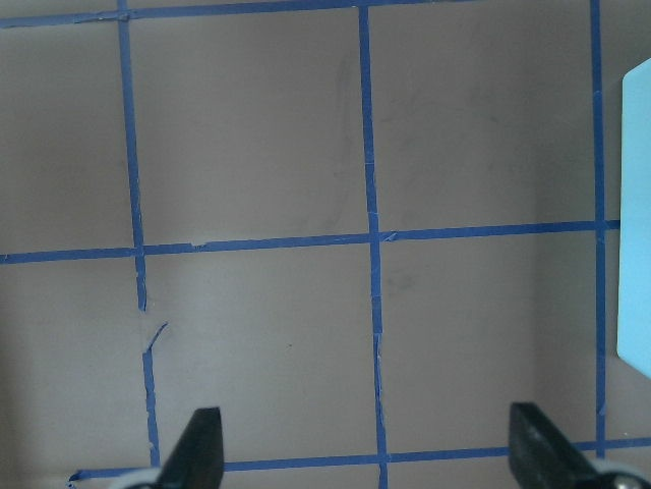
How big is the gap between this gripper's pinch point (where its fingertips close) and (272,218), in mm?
348

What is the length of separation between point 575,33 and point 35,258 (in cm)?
60.5

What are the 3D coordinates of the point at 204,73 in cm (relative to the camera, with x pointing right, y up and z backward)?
(-12.9, 17.0, -47.8)

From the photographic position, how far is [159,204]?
0.49 metres

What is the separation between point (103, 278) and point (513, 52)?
0.48 meters

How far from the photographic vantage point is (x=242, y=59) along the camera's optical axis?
47.7 centimetres

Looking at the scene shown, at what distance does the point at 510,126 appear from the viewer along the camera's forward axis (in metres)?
0.48

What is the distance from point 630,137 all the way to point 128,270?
530 millimetres

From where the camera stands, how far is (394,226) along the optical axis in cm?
49.1

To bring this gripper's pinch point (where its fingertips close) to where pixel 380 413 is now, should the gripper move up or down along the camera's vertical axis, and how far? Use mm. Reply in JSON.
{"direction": "down", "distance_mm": 125}

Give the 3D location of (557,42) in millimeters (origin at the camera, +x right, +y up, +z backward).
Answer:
(231, 203, -478)

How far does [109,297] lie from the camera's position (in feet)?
1.62

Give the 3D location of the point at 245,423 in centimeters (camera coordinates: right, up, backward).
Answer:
(-9.3, -19.5, -50.6)

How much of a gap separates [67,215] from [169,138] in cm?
13.4

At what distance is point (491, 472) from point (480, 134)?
363 mm

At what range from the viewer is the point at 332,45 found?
477 millimetres

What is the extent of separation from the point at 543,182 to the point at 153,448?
50.2 centimetres

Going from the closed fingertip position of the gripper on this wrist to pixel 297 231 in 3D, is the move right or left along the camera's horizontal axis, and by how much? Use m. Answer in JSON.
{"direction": "left", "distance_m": 0.046}

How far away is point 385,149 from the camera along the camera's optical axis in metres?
0.48

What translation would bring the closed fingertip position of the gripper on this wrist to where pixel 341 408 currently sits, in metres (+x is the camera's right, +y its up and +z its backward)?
(0.000, -0.119, -0.346)

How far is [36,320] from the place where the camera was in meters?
0.50

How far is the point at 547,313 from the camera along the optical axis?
1.639 feet
